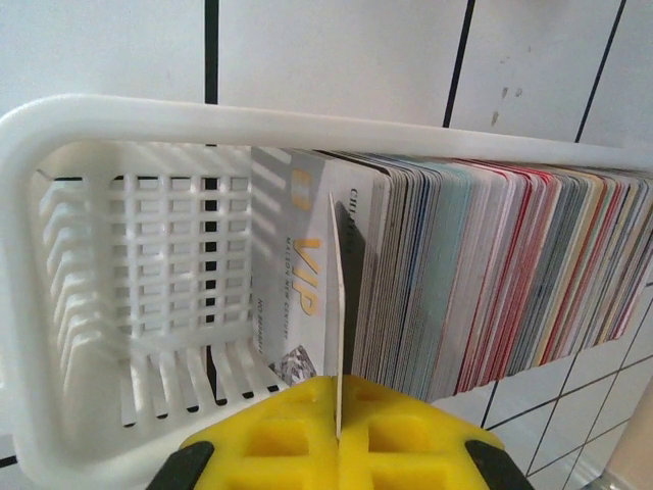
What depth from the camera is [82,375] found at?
0.444 ft

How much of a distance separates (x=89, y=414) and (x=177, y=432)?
0.029 metres

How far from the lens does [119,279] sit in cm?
12.9

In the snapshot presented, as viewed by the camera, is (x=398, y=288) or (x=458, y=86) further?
(x=458, y=86)

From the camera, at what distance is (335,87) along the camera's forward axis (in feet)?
0.466

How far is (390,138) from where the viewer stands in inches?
4.38

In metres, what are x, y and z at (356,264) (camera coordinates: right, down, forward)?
(0.008, 0.004, 0.103)

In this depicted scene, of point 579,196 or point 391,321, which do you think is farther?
point 579,196

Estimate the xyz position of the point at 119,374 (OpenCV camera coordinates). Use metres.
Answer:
(-0.073, 0.044, 0.142)

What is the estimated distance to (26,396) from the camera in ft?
0.292

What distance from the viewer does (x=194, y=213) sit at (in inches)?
5.18

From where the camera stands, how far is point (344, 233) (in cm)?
10.3

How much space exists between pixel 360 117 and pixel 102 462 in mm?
139

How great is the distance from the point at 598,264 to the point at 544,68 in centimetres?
9.5

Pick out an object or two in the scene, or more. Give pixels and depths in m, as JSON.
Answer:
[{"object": "white tray", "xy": [112, 111], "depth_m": 0.078}]

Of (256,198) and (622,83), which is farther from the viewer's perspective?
(622,83)

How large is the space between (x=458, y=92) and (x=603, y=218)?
0.251 ft

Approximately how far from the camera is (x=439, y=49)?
0.514 feet
